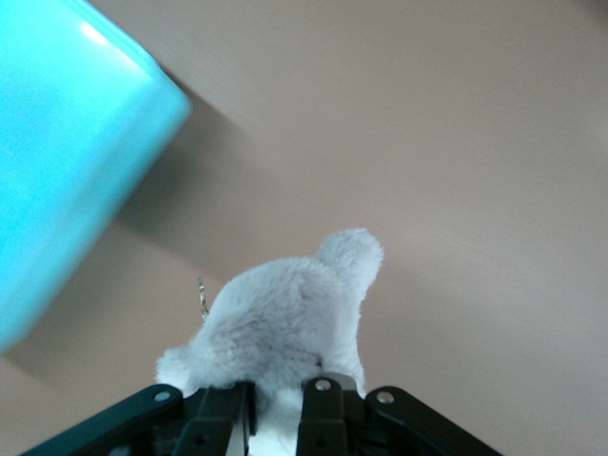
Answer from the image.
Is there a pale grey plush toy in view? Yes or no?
Yes.
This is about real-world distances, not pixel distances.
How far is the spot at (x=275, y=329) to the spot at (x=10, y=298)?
That's roughly 31.2cm.
